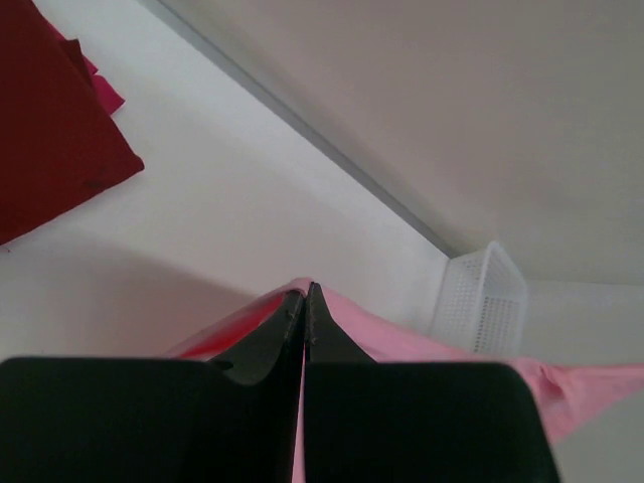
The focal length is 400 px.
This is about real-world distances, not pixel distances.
point-to-point distance the point at (69, 295)–the point at (156, 251) - 9.2 cm.
Euclidean the point at (337, 32)–the point at (287, 193) - 22.3 cm.
depth reading for the point at (337, 32) - 40.3 cm.
the point at (69, 295) depth estimate - 36.7 cm.
distance camera to the point at (287, 193) - 55.9 cm.
distance from camera to the point at (632, 276) - 77.6 cm.
the point at (596, 152) depth - 46.3 cm.
